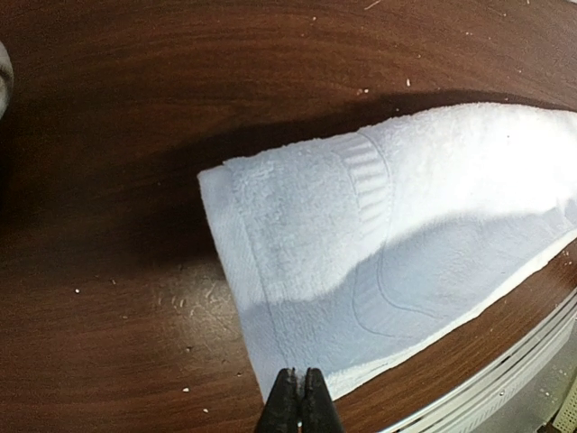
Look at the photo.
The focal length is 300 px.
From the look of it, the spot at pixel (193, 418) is 164 mm from the camera.
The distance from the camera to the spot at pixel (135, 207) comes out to 132 mm.
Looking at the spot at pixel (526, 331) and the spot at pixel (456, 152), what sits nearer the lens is the spot at pixel (456, 152).
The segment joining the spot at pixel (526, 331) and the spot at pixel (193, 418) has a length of 401 mm.
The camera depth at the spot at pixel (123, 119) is 122 mm.
